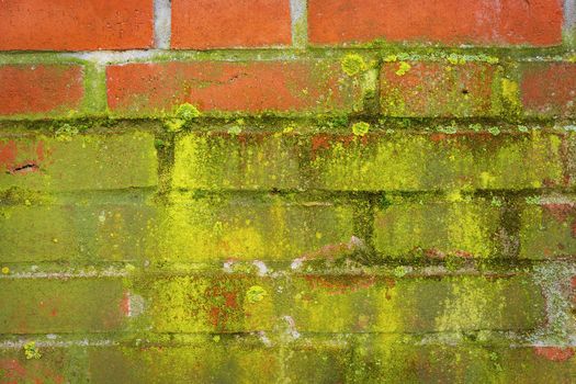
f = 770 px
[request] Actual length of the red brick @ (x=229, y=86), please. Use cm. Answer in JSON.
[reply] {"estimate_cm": 21.2}
